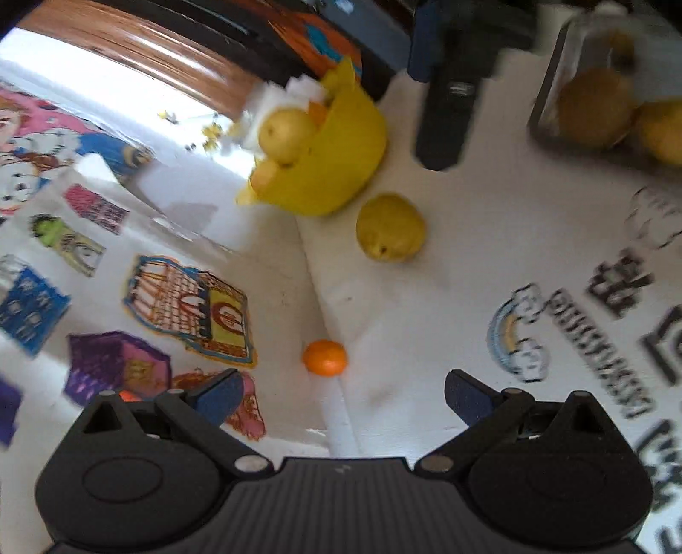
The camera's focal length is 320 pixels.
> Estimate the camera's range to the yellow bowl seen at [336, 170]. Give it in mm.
Around 297 millimetres.
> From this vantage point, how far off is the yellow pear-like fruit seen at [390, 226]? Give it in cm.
It's roughly 22.0 centimetres from the lens.
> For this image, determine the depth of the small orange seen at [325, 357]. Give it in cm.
Close to 24.2 centimetres.
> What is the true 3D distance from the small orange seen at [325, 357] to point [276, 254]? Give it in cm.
15.4 centimetres or so.
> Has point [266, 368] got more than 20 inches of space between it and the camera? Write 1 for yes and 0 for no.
0
